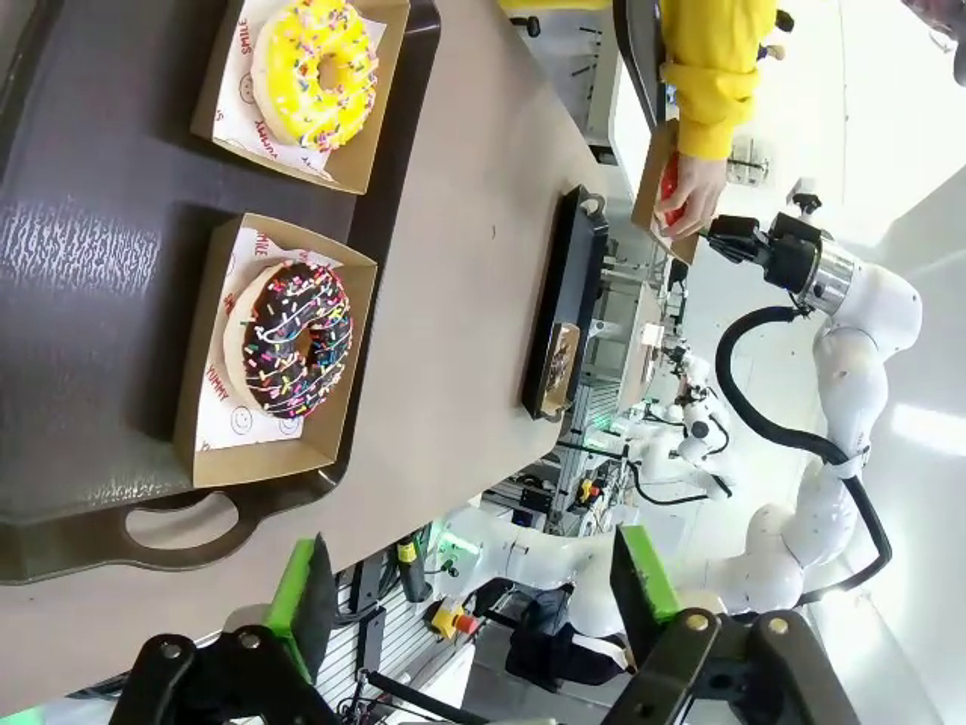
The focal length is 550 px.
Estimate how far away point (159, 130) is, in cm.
21.7
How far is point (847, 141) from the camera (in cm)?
357.8
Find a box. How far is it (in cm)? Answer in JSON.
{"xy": [290, 453], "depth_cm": 34.3}
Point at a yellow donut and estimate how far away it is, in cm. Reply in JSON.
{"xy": [310, 38], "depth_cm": 24.4}
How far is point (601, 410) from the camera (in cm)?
275.0
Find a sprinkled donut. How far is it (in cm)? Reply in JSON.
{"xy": [283, 370], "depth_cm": 28.9}
